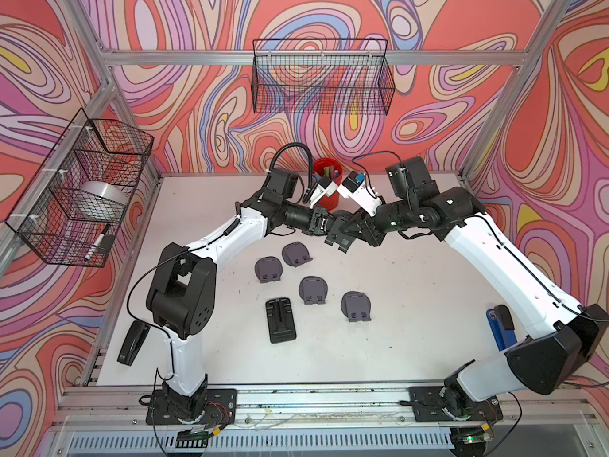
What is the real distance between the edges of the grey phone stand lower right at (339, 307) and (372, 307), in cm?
8.9
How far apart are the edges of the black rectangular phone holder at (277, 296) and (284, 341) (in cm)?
11.5
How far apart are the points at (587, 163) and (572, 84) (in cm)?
20.0
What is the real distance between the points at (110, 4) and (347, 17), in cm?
60.5
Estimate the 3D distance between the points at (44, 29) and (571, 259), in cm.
133.4
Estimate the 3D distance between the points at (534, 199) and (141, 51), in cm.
117.2
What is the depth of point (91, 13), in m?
0.83
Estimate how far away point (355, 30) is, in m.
0.89
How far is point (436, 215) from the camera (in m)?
0.52
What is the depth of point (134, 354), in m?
0.81
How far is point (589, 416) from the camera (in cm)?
75.0
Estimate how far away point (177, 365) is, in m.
0.58
